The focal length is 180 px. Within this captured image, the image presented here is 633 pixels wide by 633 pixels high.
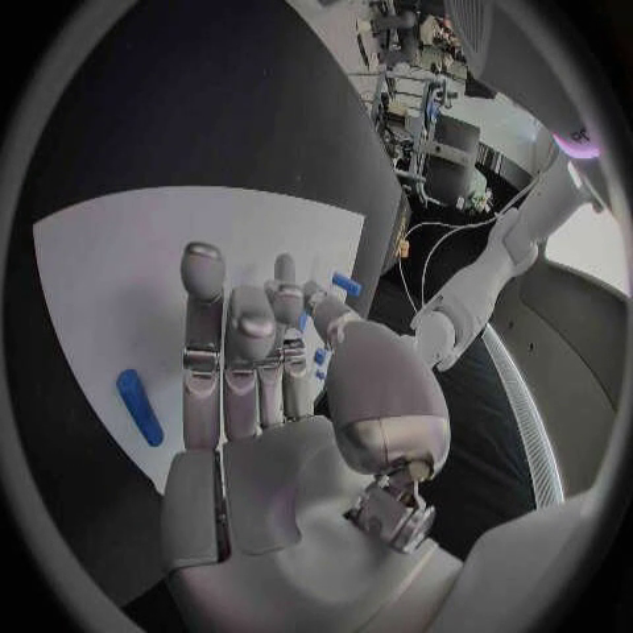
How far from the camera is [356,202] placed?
262 millimetres

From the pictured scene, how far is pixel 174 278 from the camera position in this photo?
0.085 metres

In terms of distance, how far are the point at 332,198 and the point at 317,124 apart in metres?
0.079

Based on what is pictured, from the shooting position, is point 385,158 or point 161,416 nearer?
point 161,416

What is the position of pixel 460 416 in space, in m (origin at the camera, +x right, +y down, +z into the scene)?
(1.162, 0.624, 1.003)

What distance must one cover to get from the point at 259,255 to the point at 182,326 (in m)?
0.073

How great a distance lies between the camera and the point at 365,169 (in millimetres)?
248

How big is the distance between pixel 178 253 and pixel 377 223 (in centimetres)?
42.7

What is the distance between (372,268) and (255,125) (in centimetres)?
47.3

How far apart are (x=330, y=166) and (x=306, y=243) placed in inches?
3.12

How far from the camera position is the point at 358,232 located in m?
0.300

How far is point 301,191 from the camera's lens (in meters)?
0.153

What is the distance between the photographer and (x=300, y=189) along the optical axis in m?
0.150

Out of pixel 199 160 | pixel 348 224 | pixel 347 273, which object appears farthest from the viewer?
pixel 347 273

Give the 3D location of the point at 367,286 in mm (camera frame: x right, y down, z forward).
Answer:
(171, -71, 524)

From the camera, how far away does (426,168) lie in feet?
3.116

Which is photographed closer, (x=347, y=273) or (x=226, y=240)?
(x=226, y=240)

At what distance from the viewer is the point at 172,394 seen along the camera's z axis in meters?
0.103

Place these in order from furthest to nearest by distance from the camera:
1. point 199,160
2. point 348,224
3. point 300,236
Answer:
point 348,224, point 300,236, point 199,160

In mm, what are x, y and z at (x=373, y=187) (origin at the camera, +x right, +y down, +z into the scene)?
(123, -202, 302)

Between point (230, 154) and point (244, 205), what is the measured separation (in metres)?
0.030

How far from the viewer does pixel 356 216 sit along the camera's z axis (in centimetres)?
27.4

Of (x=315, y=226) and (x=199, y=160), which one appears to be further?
(x=315, y=226)
